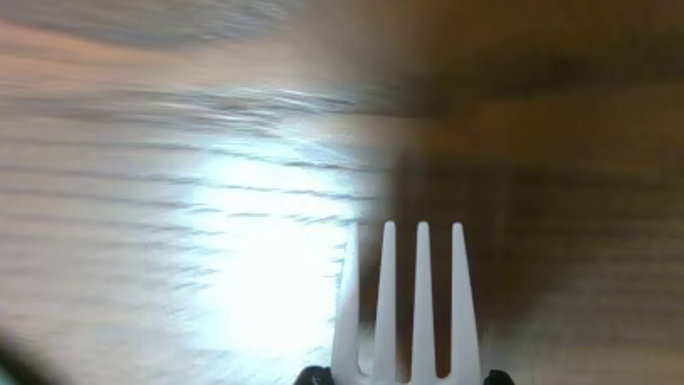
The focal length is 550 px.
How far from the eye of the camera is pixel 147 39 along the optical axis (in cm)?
9.0

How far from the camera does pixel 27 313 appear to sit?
0.120 m

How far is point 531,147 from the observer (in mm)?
84

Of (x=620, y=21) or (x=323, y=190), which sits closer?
(x=620, y=21)

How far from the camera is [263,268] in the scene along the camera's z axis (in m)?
0.104

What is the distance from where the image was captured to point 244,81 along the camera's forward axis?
8.9 cm

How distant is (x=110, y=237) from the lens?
4.25 inches

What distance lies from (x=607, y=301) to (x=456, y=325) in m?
0.029

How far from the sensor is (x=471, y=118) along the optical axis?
3.32 inches

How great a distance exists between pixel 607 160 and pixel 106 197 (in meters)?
0.087

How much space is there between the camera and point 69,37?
0.092 m

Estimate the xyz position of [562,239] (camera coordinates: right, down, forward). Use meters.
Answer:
(0.038, 0.008, 0.089)

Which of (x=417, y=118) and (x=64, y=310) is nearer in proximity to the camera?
(x=417, y=118)

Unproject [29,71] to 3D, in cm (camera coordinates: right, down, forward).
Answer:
(-5.1, -2.0, 9.7)

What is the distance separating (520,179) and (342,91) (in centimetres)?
3.2

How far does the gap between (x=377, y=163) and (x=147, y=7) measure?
42mm

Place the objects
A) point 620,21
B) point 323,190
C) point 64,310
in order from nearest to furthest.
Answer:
point 620,21 < point 323,190 < point 64,310

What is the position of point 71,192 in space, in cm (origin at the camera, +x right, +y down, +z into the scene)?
(-4.9, 0.0, 10.5)

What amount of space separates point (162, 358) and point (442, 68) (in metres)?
0.084

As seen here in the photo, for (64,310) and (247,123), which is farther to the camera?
(64,310)

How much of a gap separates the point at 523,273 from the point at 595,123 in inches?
1.14

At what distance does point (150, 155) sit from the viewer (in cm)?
9.9

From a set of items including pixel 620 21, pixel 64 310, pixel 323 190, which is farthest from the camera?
pixel 64 310
